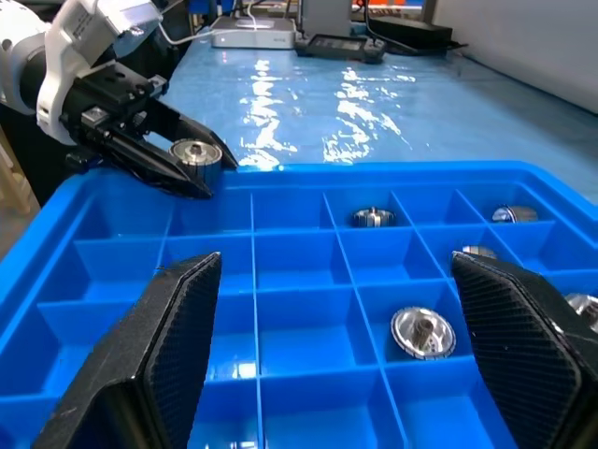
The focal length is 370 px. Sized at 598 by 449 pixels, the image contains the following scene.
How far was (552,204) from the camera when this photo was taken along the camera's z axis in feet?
0.90

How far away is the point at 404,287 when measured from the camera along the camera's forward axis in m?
0.21

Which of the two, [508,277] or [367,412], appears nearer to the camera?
[508,277]

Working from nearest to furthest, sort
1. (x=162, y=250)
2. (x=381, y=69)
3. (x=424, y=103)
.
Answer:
(x=162, y=250), (x=424, y=103), (x=381, y=69)

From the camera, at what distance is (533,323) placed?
6.9 centimetres

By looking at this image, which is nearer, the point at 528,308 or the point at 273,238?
the point at 528,308

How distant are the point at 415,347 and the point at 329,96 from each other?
0.51m

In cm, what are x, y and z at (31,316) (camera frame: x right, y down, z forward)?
(-12.7, 4.5, 17.8)

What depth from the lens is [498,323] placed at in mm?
80

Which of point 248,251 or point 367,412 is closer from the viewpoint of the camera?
point 367,412

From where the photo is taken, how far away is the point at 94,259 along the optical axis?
230 millimetres

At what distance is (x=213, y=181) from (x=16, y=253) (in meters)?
0.12

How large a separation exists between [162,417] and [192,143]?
21.9cm

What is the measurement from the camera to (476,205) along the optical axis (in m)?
0.30

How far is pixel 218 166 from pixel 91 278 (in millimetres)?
108

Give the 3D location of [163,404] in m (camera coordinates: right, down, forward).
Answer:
(-0.022, 0.031, 0.063)

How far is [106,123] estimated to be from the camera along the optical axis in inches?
9.00

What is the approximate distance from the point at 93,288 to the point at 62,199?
6.0 centimetres

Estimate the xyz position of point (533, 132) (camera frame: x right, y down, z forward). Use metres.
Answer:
(0.344, -0.132, 0.527)

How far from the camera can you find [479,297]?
0.290 ft

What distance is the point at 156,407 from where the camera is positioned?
6.0cm

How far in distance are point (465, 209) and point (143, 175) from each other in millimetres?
234

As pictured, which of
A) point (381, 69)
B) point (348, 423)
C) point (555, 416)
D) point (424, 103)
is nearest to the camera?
point (555, 416)
